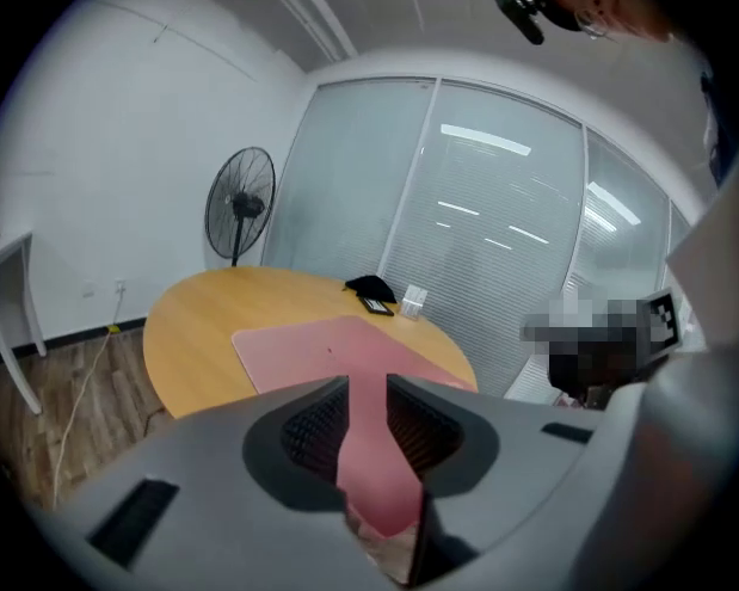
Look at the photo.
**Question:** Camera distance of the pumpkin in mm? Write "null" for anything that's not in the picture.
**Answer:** null

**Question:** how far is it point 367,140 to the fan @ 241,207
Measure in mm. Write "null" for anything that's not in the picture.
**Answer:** 930 millimeters

